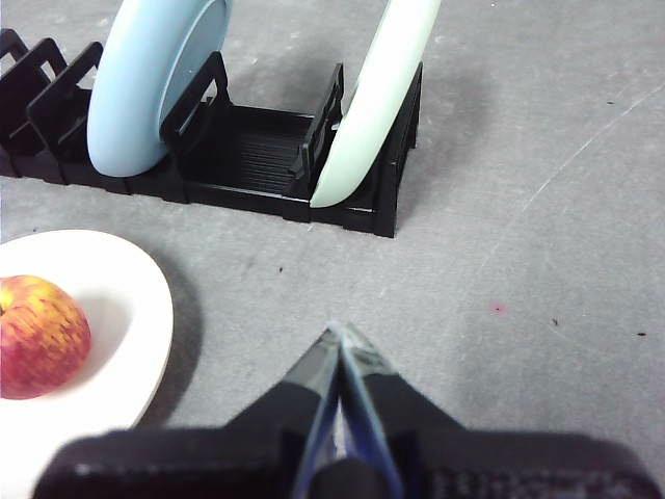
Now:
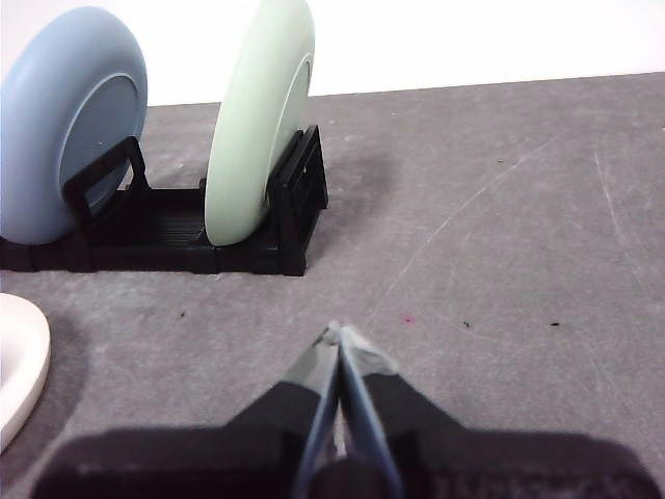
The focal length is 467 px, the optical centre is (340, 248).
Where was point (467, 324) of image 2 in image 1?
[555, 322]
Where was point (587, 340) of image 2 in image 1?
out of view
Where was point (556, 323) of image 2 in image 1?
[642, 333]
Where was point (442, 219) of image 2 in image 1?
[539, 181]
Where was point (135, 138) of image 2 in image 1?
[219, 53]
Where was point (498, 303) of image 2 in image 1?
[589, 301]
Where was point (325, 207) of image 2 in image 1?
[414, 147]
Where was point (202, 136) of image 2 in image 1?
[273, 16]
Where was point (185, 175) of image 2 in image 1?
[261, 76]
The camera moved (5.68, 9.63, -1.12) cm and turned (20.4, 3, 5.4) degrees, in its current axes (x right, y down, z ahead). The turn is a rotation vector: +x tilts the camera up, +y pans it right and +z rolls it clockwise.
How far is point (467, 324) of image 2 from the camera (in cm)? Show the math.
Match in image 1: (555, 322)
Lens distortion: small
Without the rotation = (555, 322) rotated by (-20.4, -3, -5.4) degrees = (565, 483)
Disparity in y = 483 - 324 = 159 px
Pixels from centre = 483 - 248 = 235 px
Depth = (focal length * move down - pixels from centre * move ahead) / disparity = (467 * 9.63 - 235 * (-1.12)) / 159 = (4497.21 - (-263.2)) / 159 = 4760.41 / 159 = 29.9 cm
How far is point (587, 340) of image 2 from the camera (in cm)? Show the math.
Match in image 1: out of view, so can't triangulate
Estimated depth ~ 27.9 cm
